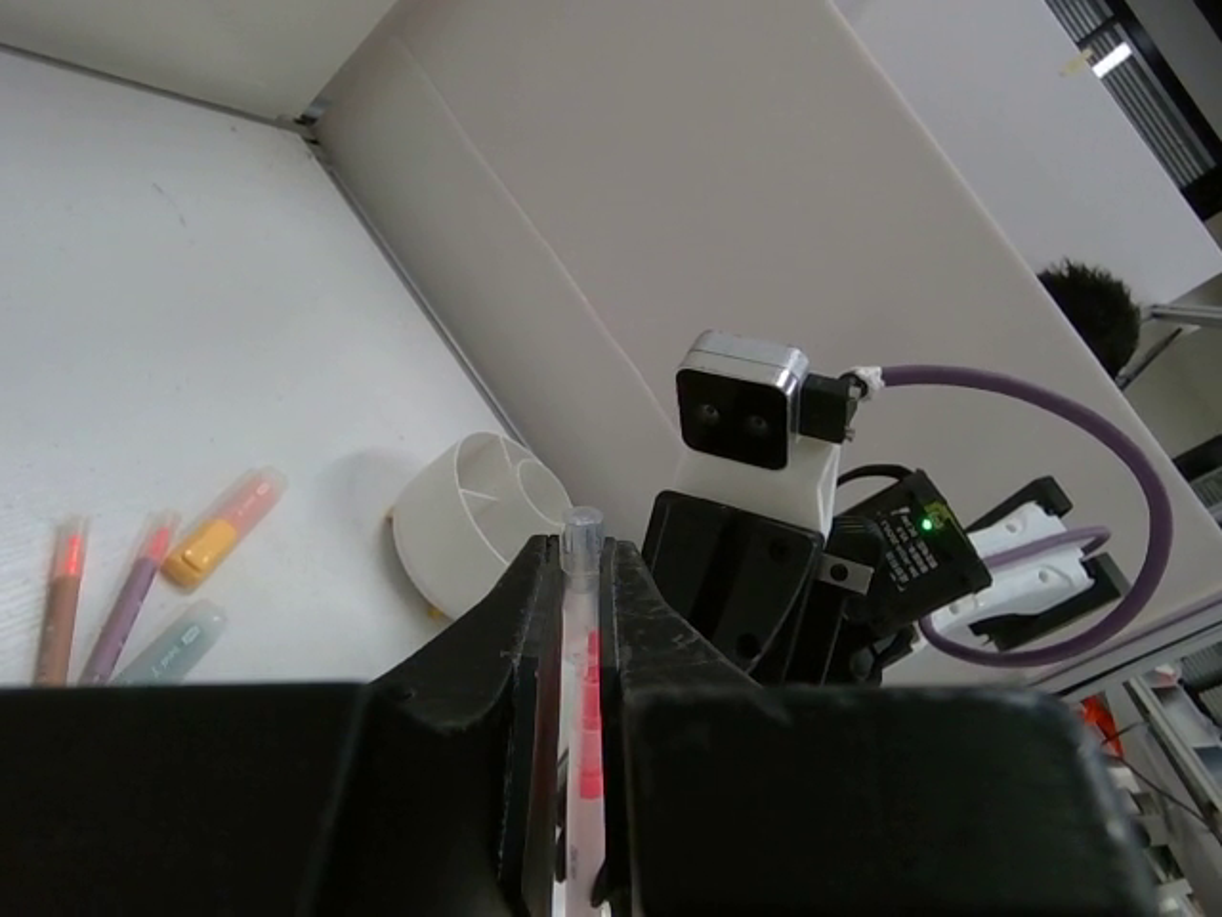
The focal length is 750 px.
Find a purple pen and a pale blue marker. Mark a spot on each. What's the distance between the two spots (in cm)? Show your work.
Purple pen: at (155, 545), depth ≈ 43.2 cm
Pale blue marker: at (176, 650), depth ≈ 40.2 cm
Difference in the image plane ≈ 6.2 cm
Depth difference = 43.2 − 40.2 = 3.0 cm
Distance = √(difference in the image plane² + depth difference²) = √(6.2² + 3.0²) = 6.9 cm
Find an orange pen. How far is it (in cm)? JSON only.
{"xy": [69, 539], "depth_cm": 39.8}
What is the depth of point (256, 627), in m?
0.461
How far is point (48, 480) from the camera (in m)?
0.407
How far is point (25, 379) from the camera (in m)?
0.429
